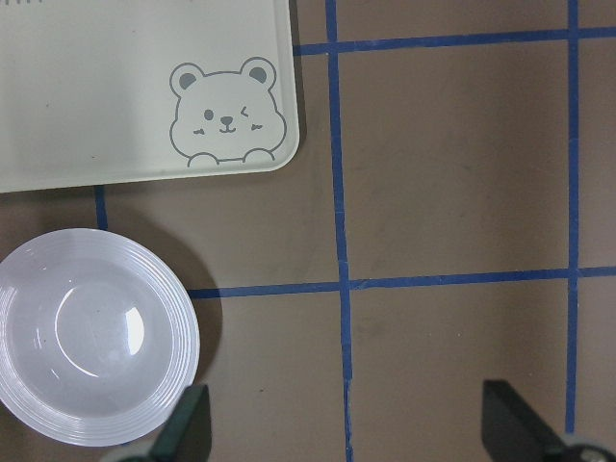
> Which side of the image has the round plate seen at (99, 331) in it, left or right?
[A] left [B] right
A
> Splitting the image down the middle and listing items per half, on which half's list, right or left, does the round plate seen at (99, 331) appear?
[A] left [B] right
A
